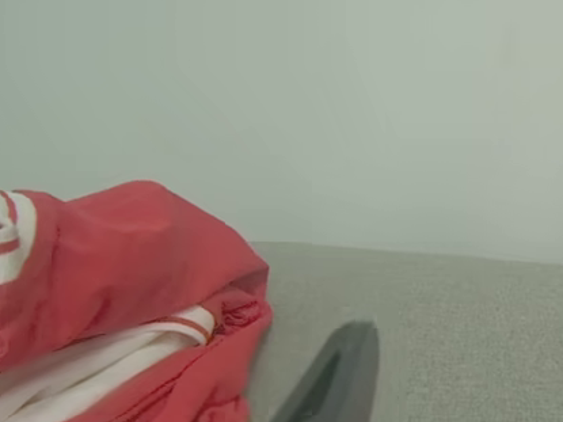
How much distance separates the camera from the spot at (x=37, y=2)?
approximately 0.709 meters
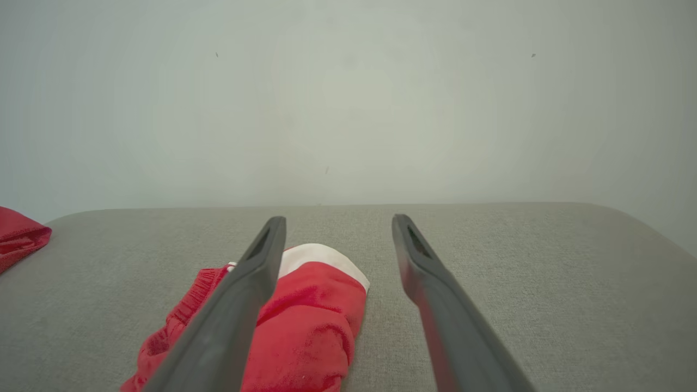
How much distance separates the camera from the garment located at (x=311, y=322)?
approximately 0.179 meters
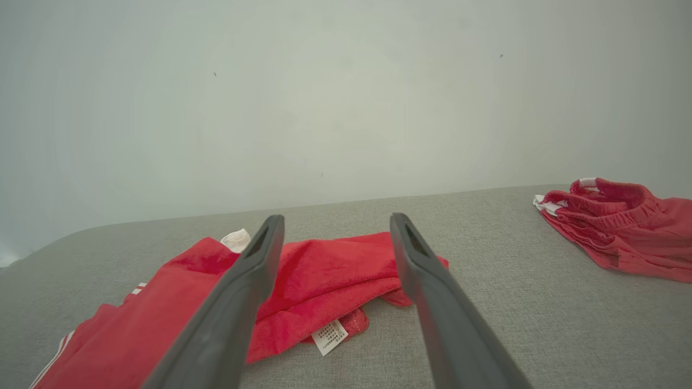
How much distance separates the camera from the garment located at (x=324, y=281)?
approximately 0.217 meters
